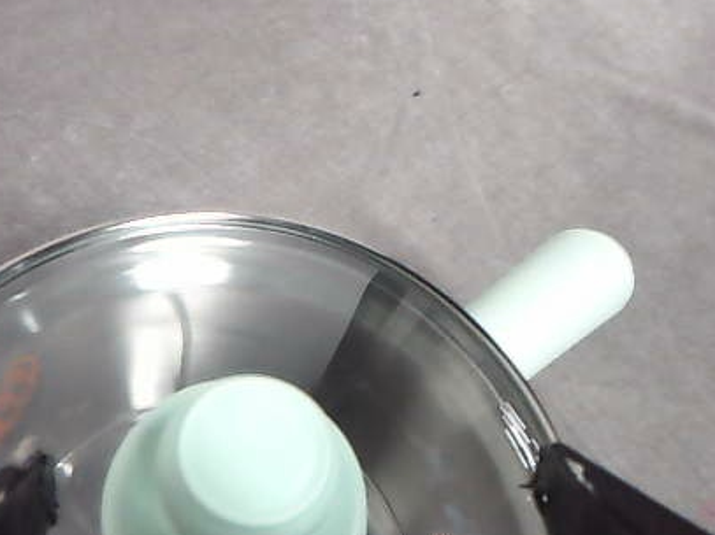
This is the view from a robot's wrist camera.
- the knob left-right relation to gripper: left
